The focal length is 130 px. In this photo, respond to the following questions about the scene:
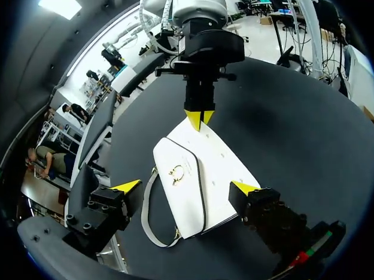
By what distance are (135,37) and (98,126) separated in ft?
6.51

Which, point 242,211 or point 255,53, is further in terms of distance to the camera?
point 255,53

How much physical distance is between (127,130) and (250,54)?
202.0 cm

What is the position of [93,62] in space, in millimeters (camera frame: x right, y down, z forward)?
(-3628, -3009, 3222)

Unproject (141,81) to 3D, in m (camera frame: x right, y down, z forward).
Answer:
(-0.535, -0.699, 1.313)

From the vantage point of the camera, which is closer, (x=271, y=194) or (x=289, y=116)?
(x=271, y=194)

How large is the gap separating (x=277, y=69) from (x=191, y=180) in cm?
37.1

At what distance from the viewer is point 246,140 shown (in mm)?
223

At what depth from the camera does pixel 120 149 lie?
0.49 meters

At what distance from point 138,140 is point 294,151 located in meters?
0.46

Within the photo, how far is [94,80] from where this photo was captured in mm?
3755

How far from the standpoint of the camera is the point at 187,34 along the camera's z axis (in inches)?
5.54

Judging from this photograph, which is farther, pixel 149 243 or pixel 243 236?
pixel 149 243

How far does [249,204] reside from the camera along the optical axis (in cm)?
6.7

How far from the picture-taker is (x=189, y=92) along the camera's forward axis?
0.20 metres

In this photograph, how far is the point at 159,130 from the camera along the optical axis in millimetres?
397

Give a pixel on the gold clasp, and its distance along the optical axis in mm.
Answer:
[174, 171], 207 mm

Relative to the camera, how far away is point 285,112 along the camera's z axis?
197 millimetres
